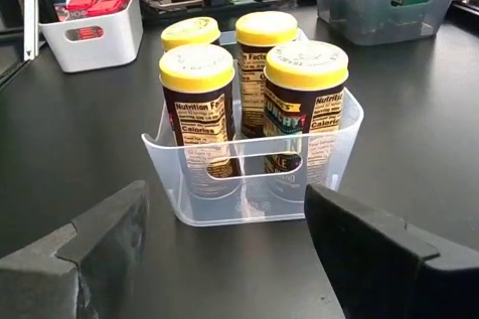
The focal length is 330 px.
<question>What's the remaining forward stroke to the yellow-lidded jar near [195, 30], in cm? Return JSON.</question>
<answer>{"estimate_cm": 19}</answer>
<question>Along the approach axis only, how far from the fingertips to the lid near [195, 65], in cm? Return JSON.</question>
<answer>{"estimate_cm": 12}</answer>
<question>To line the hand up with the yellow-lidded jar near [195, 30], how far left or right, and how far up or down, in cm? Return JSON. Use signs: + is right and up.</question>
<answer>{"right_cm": -1, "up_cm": 5}</answer>
